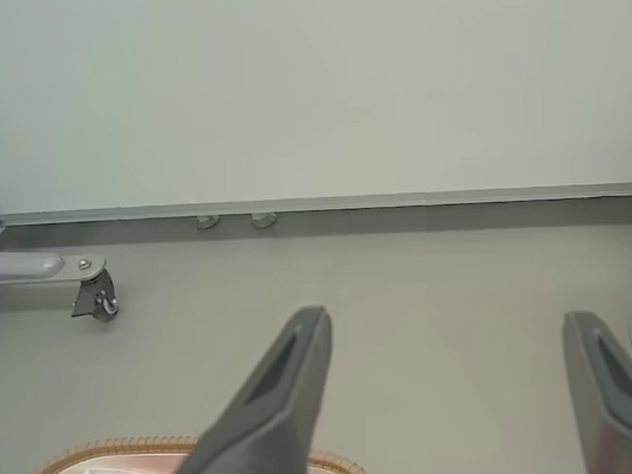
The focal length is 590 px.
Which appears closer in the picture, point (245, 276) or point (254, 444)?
point (254, 444)

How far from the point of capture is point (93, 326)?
82.4 cm

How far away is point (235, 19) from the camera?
674 millimetres

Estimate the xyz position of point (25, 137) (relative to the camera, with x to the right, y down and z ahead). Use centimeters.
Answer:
(-36.9, -12.6, 83.9)

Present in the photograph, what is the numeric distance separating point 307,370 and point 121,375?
69.8 centimetres

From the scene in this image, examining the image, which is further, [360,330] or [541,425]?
[360,330]

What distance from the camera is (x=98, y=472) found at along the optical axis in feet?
1.553

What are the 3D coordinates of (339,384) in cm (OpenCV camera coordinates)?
(2.6, 16.4, 64.3)

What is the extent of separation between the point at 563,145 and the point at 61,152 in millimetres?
648

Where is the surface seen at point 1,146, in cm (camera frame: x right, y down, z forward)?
(-40.7, -11.6, 85.8)

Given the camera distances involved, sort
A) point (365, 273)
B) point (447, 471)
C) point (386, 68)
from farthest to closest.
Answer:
point (365, 273) → point (386, 68) → point (447, 471)

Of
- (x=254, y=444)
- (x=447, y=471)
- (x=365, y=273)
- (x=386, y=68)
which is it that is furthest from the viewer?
(x=365, y=273)

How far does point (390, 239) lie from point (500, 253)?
0.159m

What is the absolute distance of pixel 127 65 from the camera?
738mm

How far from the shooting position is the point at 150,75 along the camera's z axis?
74.0 cm

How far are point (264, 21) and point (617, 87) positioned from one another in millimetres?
395

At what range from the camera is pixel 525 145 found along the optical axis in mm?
686

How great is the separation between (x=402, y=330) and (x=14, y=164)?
57.3 centimetres

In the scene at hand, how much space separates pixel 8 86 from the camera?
0.793m

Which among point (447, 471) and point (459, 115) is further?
point (459, 115)

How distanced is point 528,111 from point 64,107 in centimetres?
56.6

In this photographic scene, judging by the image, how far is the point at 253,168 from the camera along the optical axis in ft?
2.600

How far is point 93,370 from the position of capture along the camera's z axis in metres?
0.759
